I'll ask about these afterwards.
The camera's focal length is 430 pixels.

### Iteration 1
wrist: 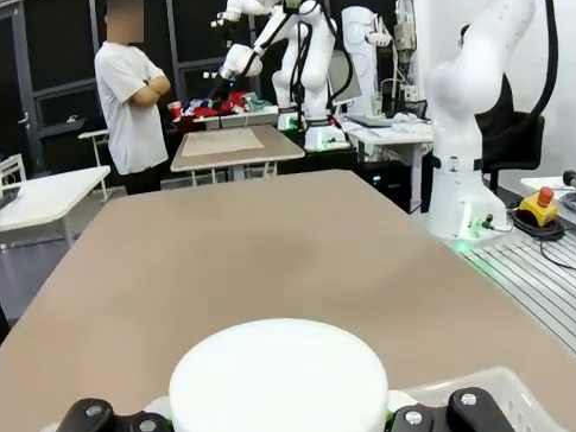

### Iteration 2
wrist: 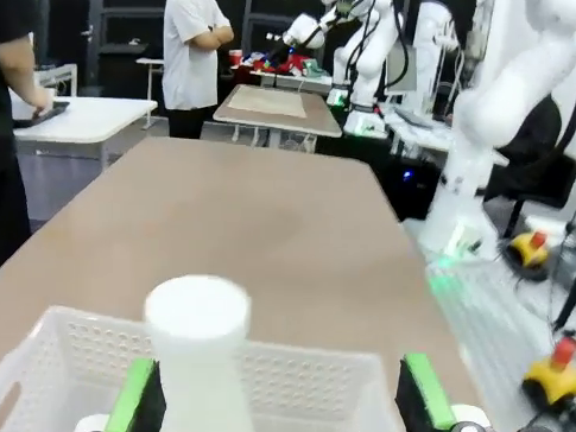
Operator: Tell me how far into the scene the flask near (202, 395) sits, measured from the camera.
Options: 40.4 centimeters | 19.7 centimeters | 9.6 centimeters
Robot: 19.7 centimeters
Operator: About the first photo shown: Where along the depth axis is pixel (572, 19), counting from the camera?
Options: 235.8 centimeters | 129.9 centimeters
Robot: 235.8 centimeters
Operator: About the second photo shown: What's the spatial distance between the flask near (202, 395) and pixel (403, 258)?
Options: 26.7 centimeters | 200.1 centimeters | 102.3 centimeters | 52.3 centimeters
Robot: 52.3 centimeters
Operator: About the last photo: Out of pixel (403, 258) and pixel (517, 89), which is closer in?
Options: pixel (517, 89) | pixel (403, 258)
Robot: pixel (403, 258)
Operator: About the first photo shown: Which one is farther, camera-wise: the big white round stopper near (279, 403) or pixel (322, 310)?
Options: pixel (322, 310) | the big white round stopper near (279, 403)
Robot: pixel (322, 310)
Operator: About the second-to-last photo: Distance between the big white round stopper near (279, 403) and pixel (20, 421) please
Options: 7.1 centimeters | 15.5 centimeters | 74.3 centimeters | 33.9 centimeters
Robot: 33.9 centimeters
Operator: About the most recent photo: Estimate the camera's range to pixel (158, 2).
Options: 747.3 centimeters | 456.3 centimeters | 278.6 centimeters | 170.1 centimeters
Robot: 456.3 centimeters
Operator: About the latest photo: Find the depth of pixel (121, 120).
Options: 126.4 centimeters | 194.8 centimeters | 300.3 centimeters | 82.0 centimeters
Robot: 126.4 centimeters
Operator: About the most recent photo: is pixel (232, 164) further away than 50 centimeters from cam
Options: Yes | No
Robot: Yes
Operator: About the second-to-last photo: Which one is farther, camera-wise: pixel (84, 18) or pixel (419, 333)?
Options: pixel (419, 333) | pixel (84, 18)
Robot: pixel (84, 18)
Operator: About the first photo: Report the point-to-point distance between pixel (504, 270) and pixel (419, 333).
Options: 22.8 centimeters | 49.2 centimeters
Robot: 49.2 centimeters
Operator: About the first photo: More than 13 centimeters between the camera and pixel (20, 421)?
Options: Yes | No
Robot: Yes
